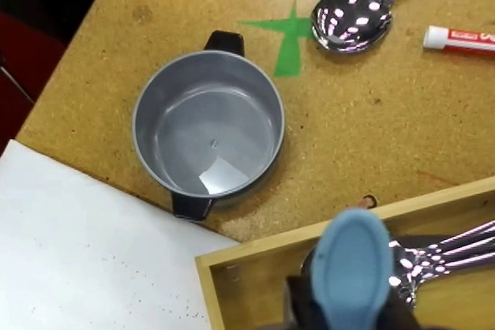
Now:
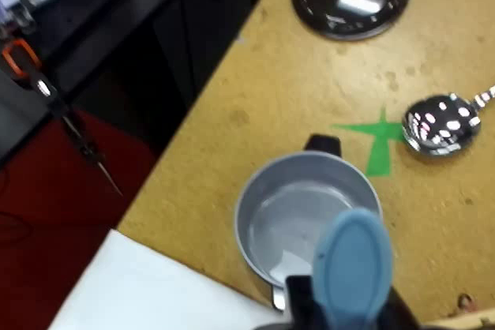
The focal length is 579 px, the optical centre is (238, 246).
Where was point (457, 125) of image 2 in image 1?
[366, 20]
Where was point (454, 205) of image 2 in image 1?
[363, 105]
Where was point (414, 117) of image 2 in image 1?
[323, 12]
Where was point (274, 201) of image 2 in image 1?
[179, 105]
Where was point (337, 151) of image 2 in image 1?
[240, 50]
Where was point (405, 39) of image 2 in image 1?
out of view
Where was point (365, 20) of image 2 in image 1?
out of view
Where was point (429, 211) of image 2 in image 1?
[338, 113]
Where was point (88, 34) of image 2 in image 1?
out of view
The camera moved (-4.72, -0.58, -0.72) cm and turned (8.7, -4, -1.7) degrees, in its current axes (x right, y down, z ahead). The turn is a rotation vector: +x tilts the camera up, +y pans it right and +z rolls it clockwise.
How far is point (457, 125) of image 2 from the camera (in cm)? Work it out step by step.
In image 1: (366, 20)
Lens distortion: small
With the camera's turn undone = (366, 20) rotated by (-8.7, 4, 1.7) degrees = (408, 118)
Parallax in x = 408 - 457 = -49 px
Pixels from centre = 408 - 238 = 170 px
Depth = (focal length * move right - pixels from centre * move ahead) / parallax = (579 * (-4.72) - 170 * (-0.72)) / (-49) = (-2732.88 - (-122.4)) / (-49) = -2610.48 / (-49) = 53.3 cm
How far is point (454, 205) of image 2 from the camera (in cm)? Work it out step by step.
In image 1: (363, 105)
Lens distortion: small
With the camera's turn undone = (363, 105) rotated by (-8.7, 4, 1.7) degrees = (405, 198)
Parallax in x = 405 - 454 = -49 px
Pixels from centre = 405 - 238 = 167 px
Depth = (focal length * move right - pixels from centre * move ahead) / parallax = (579 * (-4.72) - 167 * (-0.72)) / (-49) = (-2732.88 - (-120.24)) / (-49) = -2612.64 / (-49) = 53.3 cm
